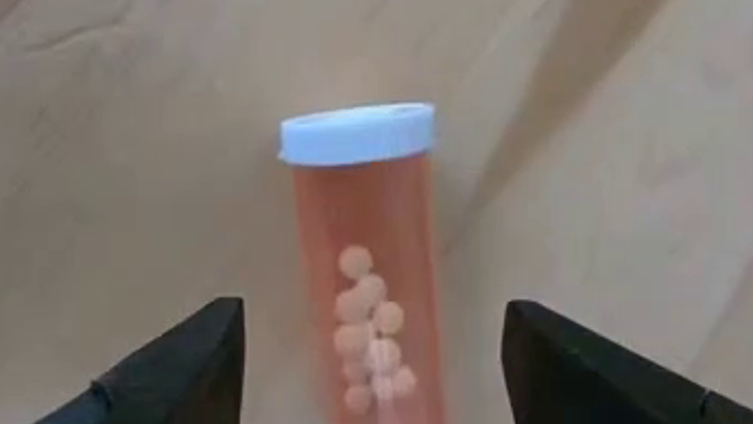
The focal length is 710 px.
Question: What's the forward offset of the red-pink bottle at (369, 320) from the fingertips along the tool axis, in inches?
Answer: approximately 0.5 in

